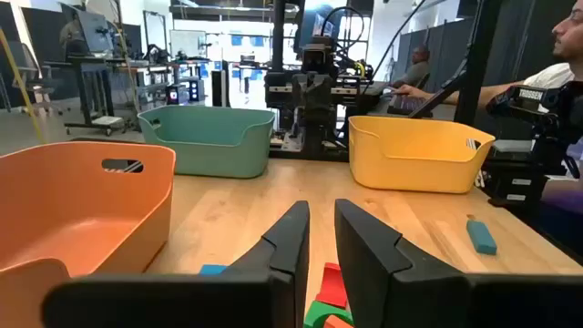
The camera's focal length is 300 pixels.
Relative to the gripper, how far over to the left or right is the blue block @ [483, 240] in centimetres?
25.6 cm right
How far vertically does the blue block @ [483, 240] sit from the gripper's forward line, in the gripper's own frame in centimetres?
18.4 cm down
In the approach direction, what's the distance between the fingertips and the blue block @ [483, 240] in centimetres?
about 25.7 cm
